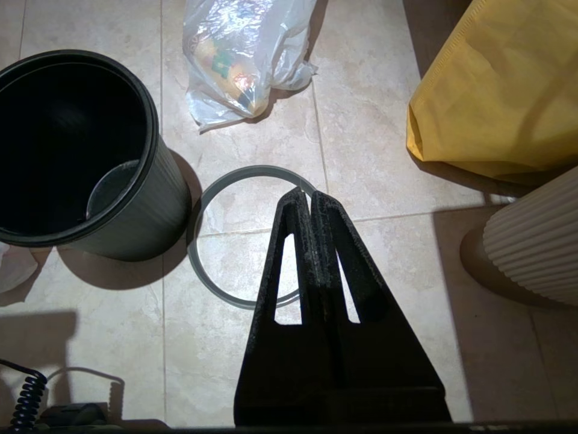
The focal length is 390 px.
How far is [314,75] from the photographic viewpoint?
2.554ft

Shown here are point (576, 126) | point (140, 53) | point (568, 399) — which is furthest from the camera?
point (140, 53)

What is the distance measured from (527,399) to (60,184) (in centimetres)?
82.8

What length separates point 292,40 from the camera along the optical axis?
70.3 centimetres

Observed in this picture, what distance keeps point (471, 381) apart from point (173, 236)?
0.542 meters

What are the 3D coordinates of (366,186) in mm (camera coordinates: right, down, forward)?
(141, -55, 715)

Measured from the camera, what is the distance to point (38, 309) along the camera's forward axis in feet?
2.177

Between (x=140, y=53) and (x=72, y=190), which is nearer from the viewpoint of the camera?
(x=72, y=190)

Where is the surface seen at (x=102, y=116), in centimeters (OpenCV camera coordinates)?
(-29.1, -15.6, 59.7)

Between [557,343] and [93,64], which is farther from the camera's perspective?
[557,343]

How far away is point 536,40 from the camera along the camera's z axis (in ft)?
1.479

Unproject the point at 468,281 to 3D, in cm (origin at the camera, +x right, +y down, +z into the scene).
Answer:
(30.5, 11.1, 66.6)

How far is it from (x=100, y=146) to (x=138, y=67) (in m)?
0.223

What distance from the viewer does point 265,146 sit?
73.9cm

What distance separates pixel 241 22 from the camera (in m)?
0.714

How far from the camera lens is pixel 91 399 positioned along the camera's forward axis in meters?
0.620

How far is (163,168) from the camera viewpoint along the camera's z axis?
52.8cm

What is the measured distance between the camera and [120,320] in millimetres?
655

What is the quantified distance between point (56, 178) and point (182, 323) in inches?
12.40

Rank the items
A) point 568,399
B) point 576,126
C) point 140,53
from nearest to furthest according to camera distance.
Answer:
point 576,126
point 568,399
point 140,53

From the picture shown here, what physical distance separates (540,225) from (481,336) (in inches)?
9.99

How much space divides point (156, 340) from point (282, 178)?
35.7cm

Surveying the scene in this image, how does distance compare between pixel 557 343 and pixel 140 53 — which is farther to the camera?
pixel 140 53
